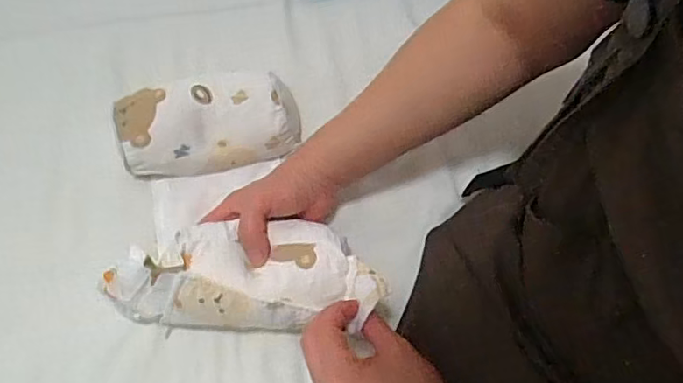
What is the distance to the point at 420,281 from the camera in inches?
17.79

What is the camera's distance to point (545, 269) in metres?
0.35

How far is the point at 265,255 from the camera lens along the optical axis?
43.8 centimetres

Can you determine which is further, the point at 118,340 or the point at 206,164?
the point at 206,164

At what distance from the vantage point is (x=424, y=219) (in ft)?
1.71

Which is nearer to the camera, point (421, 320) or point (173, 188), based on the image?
point (421, 320)

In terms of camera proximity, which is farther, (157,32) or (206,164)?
(157,32)

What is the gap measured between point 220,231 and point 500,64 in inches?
9.59

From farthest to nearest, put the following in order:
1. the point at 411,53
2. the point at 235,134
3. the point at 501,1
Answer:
the point at 235,134 → the point at 411,53 → the point at 501,1

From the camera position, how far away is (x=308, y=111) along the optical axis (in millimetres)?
548

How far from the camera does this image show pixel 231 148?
0.50 meters

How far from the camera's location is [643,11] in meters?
0.21

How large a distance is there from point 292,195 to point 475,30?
0.601 ft

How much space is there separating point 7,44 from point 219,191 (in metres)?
0.27

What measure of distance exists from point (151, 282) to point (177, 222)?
0.10 metres

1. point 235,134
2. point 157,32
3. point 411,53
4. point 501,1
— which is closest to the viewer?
point 501,1

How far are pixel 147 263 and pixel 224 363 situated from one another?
4.45 inches

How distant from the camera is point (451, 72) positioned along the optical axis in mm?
412

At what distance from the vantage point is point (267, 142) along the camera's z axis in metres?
0.51

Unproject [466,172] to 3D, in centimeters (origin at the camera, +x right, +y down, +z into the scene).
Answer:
(11.6, -1.8, 52.6)

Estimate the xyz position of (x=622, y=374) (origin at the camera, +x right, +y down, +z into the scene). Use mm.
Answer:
(158, 103, 317)

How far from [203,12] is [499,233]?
1.252 feet

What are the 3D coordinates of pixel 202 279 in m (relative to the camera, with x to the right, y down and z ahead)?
(-0.102, 0.065, 0.416)
